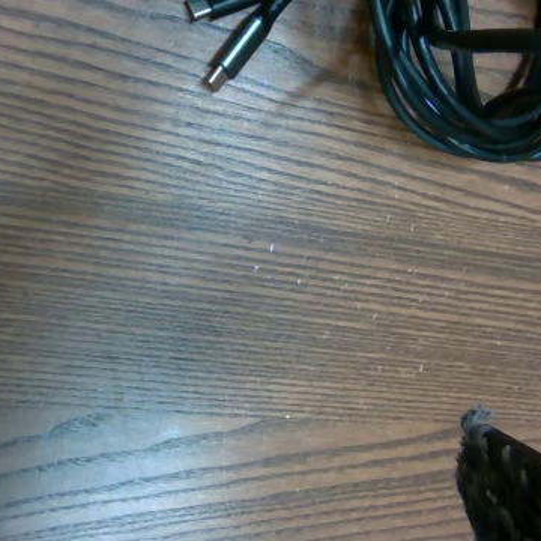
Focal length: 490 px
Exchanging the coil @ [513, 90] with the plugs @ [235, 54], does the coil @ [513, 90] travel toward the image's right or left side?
Left.
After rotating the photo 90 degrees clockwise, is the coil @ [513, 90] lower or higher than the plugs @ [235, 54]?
Lower.
